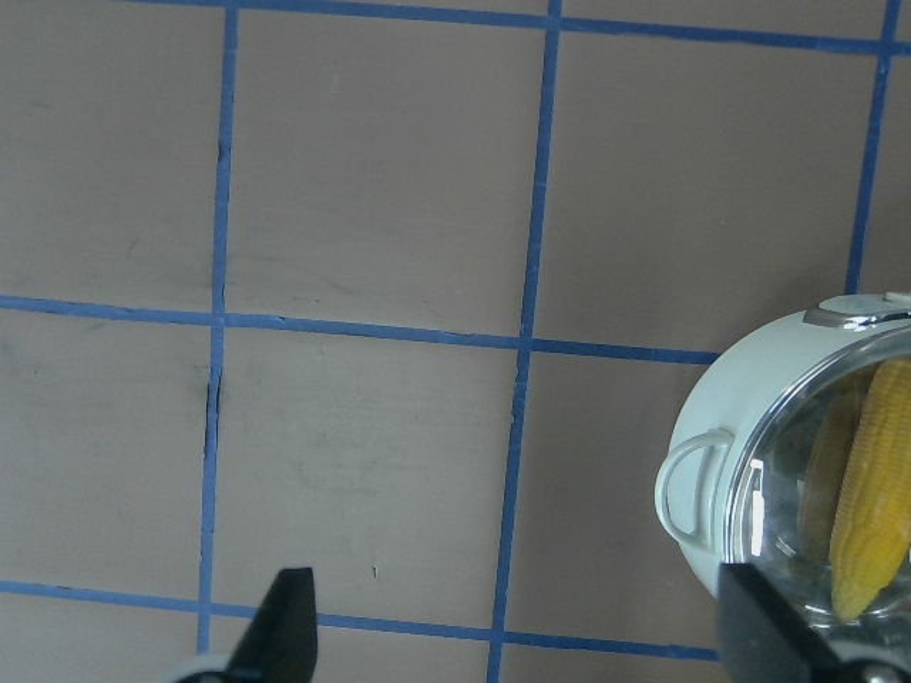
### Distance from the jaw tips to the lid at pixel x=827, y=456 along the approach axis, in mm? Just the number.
313

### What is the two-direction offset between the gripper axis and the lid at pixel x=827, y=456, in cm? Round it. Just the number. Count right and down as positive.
(26, 6)

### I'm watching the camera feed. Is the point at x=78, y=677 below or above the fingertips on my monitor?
below

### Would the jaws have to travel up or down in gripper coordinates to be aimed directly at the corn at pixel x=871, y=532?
down

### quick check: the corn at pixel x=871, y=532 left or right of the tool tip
right

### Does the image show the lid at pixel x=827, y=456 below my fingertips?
no

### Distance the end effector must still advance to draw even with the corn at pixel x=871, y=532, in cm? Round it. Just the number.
25

